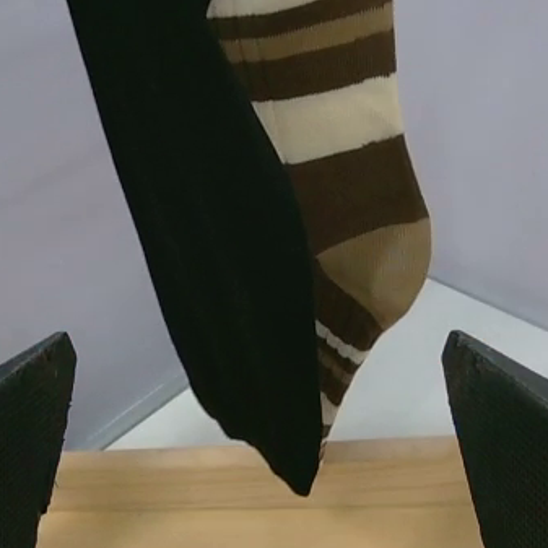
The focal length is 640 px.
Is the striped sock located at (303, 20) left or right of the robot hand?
Easy: right.
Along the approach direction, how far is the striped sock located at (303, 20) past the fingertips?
Estimated 110 millimetres.
